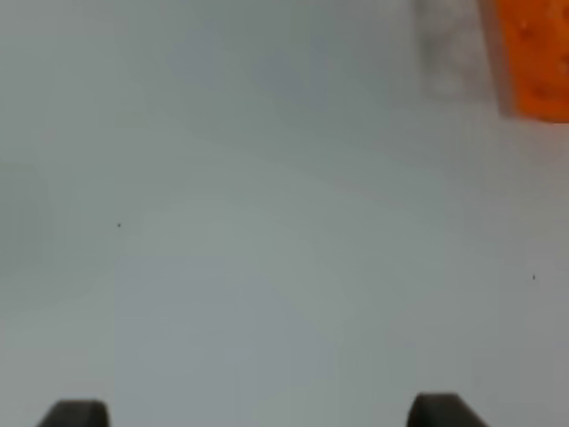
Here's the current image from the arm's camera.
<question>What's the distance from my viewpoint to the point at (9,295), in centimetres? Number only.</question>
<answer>41.1</answer>
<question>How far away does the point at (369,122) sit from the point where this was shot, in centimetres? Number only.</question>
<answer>49.1</answer>
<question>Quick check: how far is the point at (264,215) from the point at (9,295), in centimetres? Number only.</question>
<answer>11.4</answer>
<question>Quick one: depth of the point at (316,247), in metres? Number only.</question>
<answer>0.448</answer>
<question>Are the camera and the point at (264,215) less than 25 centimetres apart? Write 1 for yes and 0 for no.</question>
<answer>0</answer>
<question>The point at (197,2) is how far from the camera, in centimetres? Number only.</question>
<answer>51.6</answer>
